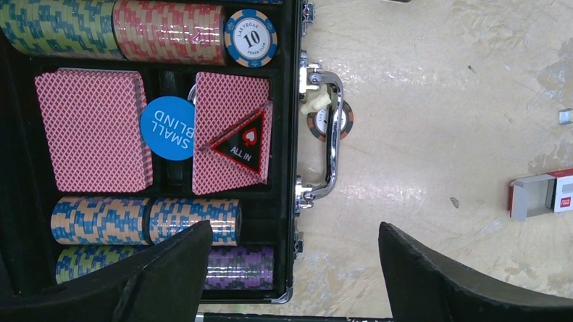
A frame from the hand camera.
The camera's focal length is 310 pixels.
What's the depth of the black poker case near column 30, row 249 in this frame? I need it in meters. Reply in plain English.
The camera sees the black poker case at a depth of 0.241 metres.

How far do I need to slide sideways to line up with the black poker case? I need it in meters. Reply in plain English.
The arm's lateral step to align the jaws with the black poker case is 0.212 metres left.

